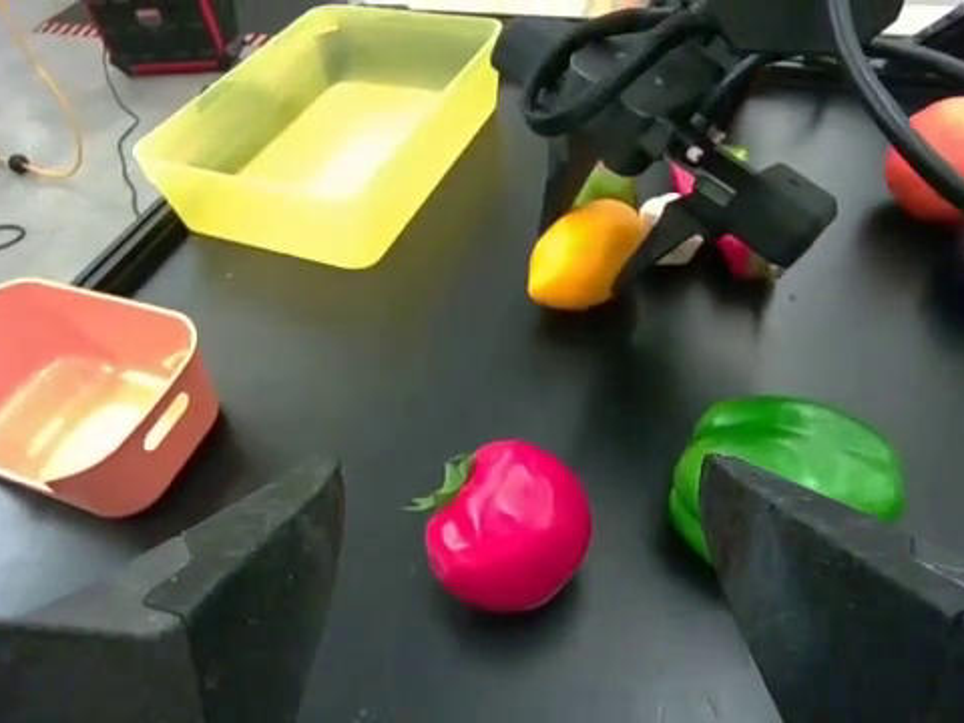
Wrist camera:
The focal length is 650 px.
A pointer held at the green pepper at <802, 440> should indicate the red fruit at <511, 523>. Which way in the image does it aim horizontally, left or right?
left
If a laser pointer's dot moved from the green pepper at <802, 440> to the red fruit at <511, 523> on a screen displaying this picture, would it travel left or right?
left
